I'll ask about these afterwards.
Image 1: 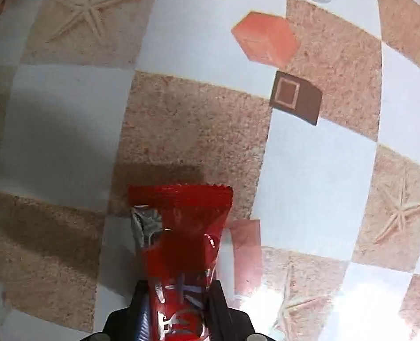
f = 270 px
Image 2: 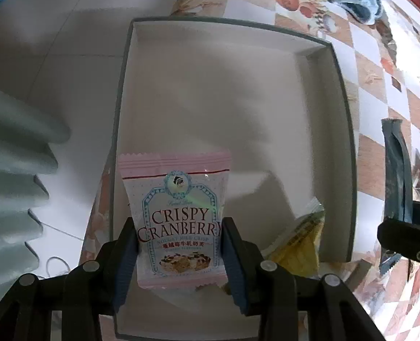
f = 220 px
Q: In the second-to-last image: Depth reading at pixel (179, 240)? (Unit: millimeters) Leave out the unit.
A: 105
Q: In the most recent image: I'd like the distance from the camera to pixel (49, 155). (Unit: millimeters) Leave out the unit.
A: 680
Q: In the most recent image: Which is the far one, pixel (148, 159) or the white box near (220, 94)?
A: white box near (220, 94)
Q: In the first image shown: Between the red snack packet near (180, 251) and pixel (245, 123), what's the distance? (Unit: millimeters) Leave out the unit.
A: 63
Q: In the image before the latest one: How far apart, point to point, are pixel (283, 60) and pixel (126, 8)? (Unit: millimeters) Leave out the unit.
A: 79
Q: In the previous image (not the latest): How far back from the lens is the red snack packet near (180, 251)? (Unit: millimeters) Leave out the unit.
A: 104
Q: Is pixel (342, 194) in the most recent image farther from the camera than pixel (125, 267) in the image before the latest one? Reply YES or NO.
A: YES
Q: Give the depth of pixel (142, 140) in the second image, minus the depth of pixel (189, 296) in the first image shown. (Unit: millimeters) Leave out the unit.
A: 78
